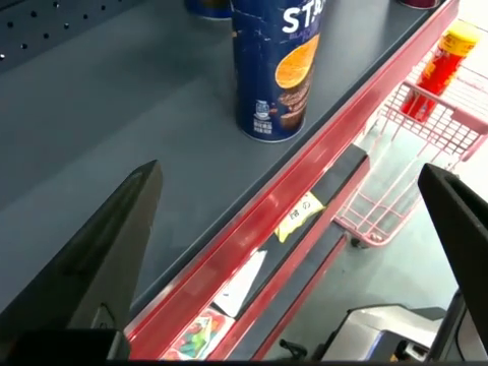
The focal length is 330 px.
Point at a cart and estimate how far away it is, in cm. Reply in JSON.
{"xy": [459, 117], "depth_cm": 67.1}
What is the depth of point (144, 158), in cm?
29.5
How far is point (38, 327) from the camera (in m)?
0.064
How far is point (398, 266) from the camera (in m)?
1.276
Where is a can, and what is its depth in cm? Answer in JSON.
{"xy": [276, 24], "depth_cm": 21.8}
